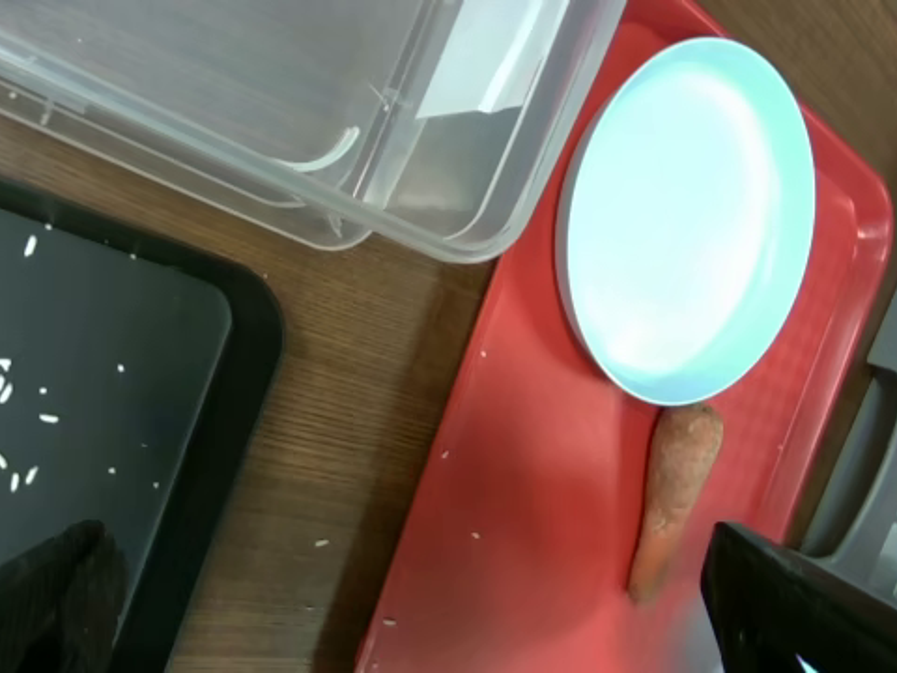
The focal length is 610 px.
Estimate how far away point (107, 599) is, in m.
0.092
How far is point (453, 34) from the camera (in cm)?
22.0
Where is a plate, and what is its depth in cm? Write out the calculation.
Position in the image: (684, 214)
Opposite edges: (634, 394), (740, 45)
Size in pixels = √((740 - 634)² + (394 - 45)²) = 365 px
Actual size ≈ 18.4 cm
Distance = focal length × actual size / size in pixels = 610 × 18.4 / 365 = 30.8 cm
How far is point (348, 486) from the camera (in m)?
0.270
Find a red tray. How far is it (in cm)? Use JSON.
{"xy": [542, 488], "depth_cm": 31.9}
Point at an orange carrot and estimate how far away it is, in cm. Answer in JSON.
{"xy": [673, 496], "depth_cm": 33.6}
